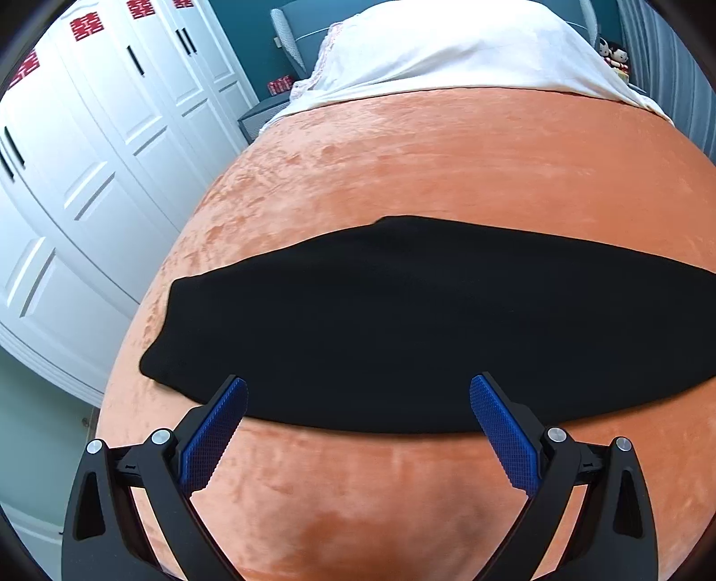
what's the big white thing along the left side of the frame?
It's a wardrobe with white panelled doors.
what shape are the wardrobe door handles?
They're thin, straight bars.
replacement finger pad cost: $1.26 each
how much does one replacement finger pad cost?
$1.26 each
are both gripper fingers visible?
yes, both are
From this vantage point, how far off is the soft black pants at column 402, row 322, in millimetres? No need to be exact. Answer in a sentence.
The camera is 232 millimetres from the soft black pants at column 402, row 322.
